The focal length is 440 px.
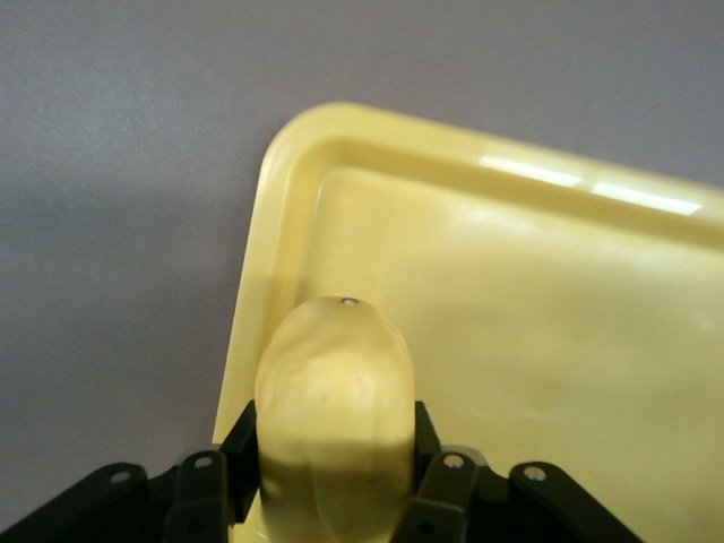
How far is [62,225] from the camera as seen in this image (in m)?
0.23

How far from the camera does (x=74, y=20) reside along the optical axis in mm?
218

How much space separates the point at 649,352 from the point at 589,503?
174mm

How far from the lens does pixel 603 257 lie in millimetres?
230

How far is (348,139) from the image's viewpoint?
0.21m

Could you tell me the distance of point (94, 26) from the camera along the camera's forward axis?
0.716ft

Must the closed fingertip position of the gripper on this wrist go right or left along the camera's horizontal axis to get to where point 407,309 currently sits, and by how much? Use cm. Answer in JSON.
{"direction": "right", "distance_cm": 3.3}

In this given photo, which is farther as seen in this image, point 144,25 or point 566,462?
point 566,462

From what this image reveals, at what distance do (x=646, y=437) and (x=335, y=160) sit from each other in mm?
227

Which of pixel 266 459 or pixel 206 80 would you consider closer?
pixel 266 459

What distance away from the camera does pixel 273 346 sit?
140 millimetres

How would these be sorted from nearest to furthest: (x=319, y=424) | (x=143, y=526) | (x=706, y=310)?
(x=143, y=526) → (x=319, y=424) → (x=706, y=310)

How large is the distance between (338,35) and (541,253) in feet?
0.50

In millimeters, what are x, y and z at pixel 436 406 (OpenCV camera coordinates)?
(39, 72, 241)

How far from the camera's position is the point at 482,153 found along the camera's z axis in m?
0.20

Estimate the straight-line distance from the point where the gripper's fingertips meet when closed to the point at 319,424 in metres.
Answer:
0.04

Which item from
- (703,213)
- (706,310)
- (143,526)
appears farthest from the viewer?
(706,310)

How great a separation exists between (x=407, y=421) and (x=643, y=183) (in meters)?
0.16

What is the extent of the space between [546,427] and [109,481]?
21.5cm

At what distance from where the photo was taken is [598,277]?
231 millimetres

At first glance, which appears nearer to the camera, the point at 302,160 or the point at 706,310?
the point at 302,160

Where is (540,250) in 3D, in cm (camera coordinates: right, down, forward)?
(9.2, -1.4, 23.0)

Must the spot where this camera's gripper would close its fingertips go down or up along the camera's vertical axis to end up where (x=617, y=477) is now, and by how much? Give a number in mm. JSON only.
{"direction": "down", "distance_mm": 51}

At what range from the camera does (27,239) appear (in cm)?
23.3

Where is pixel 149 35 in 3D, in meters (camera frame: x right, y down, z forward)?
(-0.108, -0.121, 0.218)

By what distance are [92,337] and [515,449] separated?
0.24 m

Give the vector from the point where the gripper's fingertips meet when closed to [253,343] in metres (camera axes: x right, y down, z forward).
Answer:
(-0.044, -0.029, 0.051)
